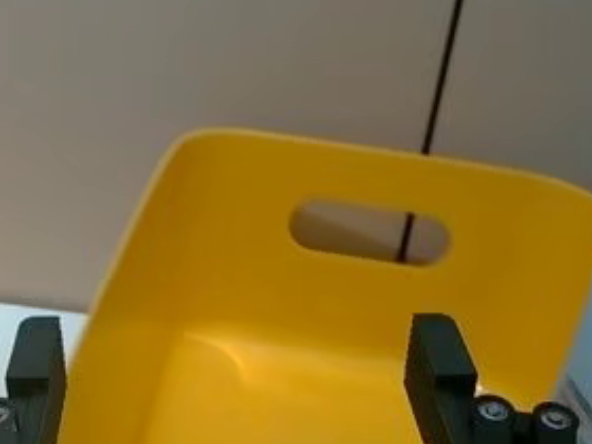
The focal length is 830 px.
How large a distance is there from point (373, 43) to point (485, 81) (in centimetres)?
5.8

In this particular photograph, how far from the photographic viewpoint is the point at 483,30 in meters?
0.403

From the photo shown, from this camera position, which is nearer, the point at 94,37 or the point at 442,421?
the point at 442,421

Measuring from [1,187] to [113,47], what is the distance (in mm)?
99

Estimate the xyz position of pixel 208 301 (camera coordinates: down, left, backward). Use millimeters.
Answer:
(41, 47, -438)

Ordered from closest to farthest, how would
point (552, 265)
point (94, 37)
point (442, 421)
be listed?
point (442, 421) → point (94, 37) → point (552, 265)

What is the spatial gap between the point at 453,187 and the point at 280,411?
138mm

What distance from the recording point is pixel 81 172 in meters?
0.422

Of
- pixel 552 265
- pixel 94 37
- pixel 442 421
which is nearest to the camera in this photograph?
pixel 442 421

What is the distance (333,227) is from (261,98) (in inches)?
3.16

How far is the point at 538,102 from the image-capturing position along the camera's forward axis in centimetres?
42.1

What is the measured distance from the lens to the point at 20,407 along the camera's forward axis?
147 mm

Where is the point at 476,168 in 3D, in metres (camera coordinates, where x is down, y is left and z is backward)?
(-0.027, -0.086, -0.416)

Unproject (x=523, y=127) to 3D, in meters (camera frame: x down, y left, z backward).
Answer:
(-0.047, -0.111, -0.426)

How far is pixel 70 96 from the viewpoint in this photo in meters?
0.404

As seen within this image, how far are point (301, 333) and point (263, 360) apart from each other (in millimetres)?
25

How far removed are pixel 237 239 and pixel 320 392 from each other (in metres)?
0.088

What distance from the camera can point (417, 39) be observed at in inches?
15.87

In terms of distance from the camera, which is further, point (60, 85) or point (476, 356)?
point (476, 356)

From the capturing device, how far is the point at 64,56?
0.395 meters

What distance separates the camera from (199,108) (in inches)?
16.20

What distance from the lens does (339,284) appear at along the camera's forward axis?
1.434ft
